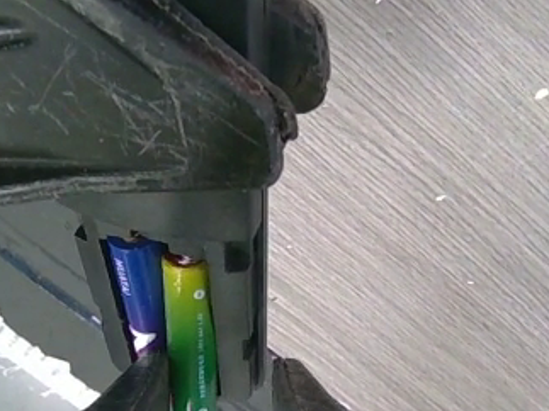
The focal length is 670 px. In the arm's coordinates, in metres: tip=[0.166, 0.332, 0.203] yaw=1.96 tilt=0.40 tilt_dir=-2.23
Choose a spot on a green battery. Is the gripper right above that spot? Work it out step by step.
Green battery: pixel (189, 328)
Spot straight below the gripper: (219, 361)
Gap right in the picture ≈ -0.002 m
Gap up in the picture ≈ 0.019 m
Picture right, in the arm's axes = (cos(yaw), sin(yaw)) = (cos(1.96), sin(1.96)) = (-0.379, 0.925)
Picture up, in the arm's axes = (-sin(yaw), cos(yaw)) = (-0.925, -0.379)
Move = gap right × picture right + gap up × picture up = -0.002 × (-0.379, 0.925) + 0.019 × (-0.925, -0.379) = (-0.017, -0.009) m
Goal = tip + move = (0.166, 0.332) + (-0.017, -0.009) = (0.149, 0.323) m
Length of the move = √((-0.017)² + (-0.009)²) = 0.019 m
Lined up (within 0.02 m)? 0.019 < 0.02, so yes
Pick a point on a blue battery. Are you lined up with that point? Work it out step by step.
Blue battery: pixel (133, 255)
Spot straight below the gripper: (219, 361)
Gap right in the picture ≈ -0.012 m
Gap up in the picture ≈ 0.034 m
Picture right, in the arm's axes = (cos(yaw), sin(yaw)) = (cos(1.96), sin(1.96)) = (-0.379, 0.925)
Picture up, in the arm's axes = (-sin(yaw), cos(yaw)) = (-0.925, -0.379)
Move = gap right × picture right + gap up × picture up = -0.012 × (-0.379, 0.925) + 0.034 × (-0.925, -0.379) = (-0.027, -0.024) m
Goal = tip + move = (0.166, 0.332) + (-0.027, -0.024) = (0.139, 0.308) m
Length of the move = √((-0.027)² + (-0.024)²) = 0.036 m
Lined up (within 0.02 m)? 0.036 ≥ 0.02, so no
